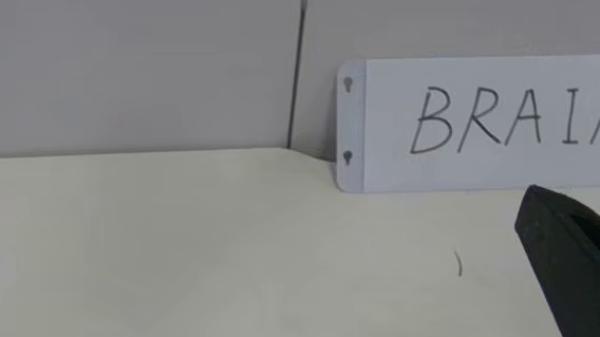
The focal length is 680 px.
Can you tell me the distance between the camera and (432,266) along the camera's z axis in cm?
58.9

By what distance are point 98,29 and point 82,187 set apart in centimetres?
15.2

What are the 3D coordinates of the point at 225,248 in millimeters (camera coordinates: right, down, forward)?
(-65, 69, 582)

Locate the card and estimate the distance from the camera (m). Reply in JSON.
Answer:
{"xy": [525, 123], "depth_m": 0.652}

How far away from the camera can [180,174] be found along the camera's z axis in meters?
0.647

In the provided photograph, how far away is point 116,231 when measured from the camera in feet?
1.921

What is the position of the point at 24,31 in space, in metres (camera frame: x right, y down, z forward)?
(-0.228, -0.114, 0.551)

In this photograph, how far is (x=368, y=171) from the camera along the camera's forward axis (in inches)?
25.30

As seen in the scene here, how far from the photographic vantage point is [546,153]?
2.173ft

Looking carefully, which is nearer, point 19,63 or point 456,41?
point 19,63

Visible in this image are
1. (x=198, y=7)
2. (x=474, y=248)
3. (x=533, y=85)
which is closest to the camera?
(x=198, y=7)

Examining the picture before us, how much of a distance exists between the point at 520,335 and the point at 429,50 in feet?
0.829

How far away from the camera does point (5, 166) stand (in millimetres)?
635

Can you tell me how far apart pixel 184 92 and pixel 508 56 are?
0.948 ft

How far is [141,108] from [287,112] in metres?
0.137

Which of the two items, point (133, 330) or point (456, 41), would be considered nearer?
point (133, 330)

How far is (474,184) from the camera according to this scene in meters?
0.661

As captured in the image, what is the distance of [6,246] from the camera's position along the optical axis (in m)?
0.561
